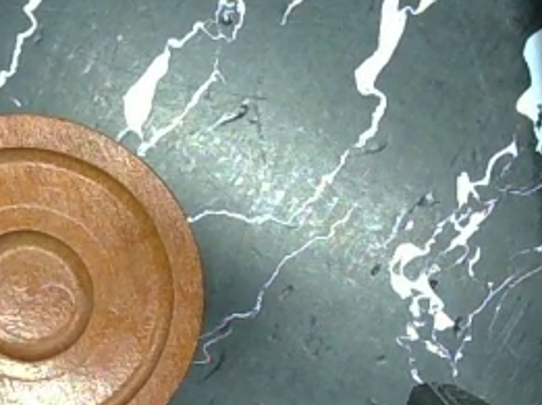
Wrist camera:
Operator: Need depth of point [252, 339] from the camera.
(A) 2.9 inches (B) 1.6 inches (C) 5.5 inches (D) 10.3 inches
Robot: D
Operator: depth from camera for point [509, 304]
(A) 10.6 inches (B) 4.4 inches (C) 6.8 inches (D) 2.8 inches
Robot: A
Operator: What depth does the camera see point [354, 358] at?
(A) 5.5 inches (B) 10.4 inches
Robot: B
